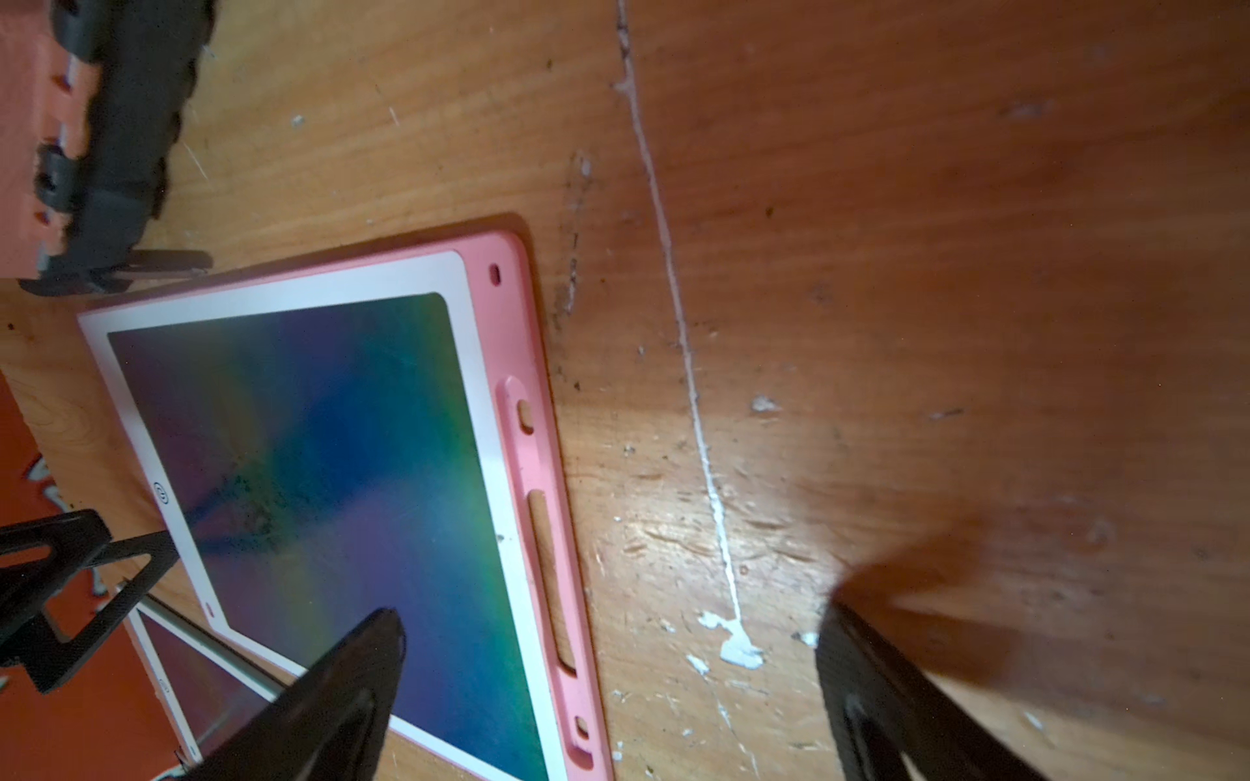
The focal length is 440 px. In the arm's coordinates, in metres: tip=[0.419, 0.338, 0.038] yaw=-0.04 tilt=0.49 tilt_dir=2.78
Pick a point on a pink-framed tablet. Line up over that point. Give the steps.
Pink-framed tablet: at (318, 397)
Going straight down, the gripper lands at: (654, 569)
Gap right in the picture ≈ -0.126 m
Gap up in the picture ≈ 0.025 m
Picture right, in the arm's axes = (cos(yaw), sin(yaw)) = (cos(-0.04), sin(-0.04)) = (0.999, -0.040)
Picture up, in the arm's axes = (-sin(yaw), cos(yaw)) = (0.040, 0.999)
Move = gap right × picture right + gap up × picture up = -0.126 × (0.999, -0.040) + 0.025 × (0.040, 0.999) = (-0.125, 0.030) m
Goal = tip + move = (0.419, 0.338) + (-0.125, 0.030) = (0.294, 0.368) m
Length of the move = √((-0.125)² + 0.030²) = 0.129 m
Already lined up (within 0.02 m)? 0.129 ≥ 0.02, so no
